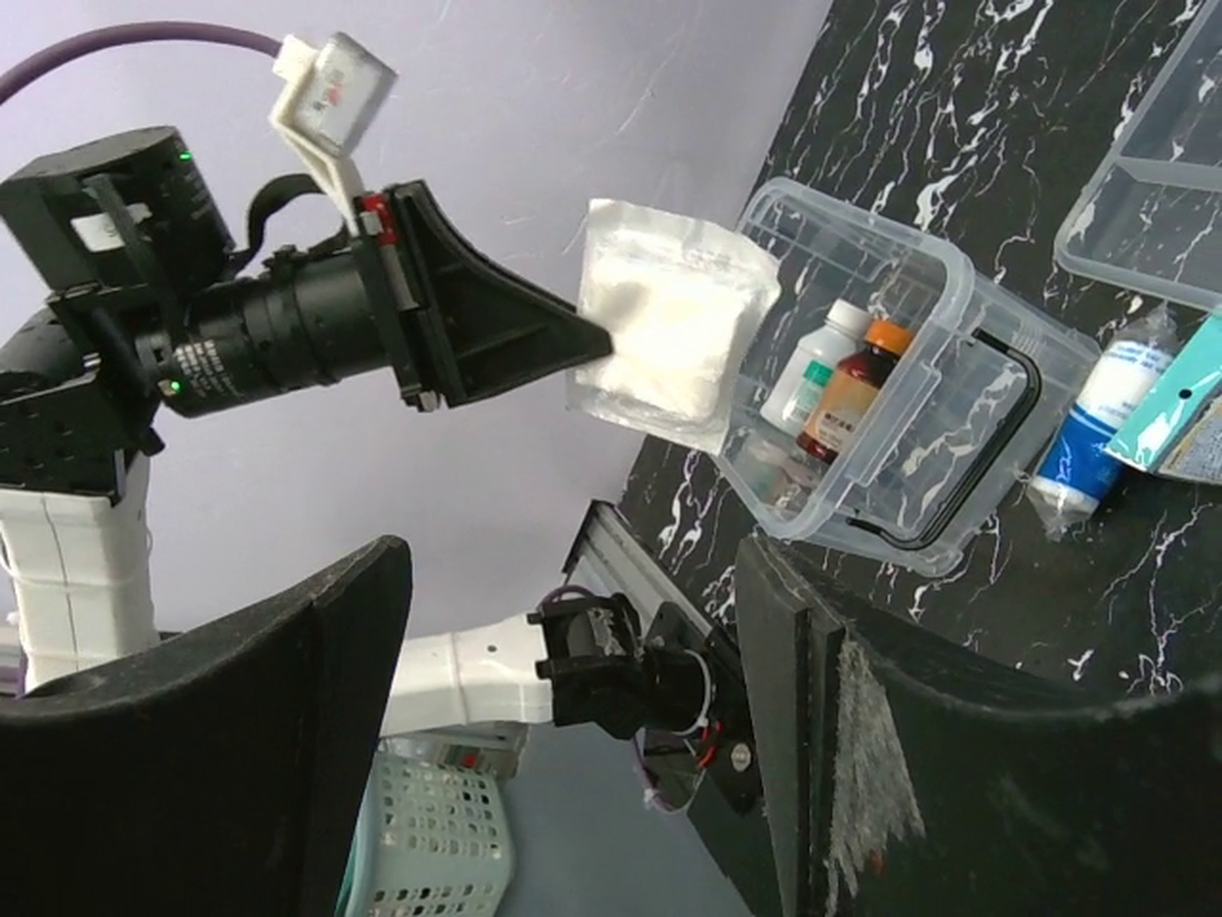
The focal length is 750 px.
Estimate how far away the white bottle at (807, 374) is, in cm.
51.4
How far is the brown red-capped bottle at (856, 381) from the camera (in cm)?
47.9
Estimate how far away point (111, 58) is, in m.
0.573
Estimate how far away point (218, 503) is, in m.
0.719
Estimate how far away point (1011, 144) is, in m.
0.479
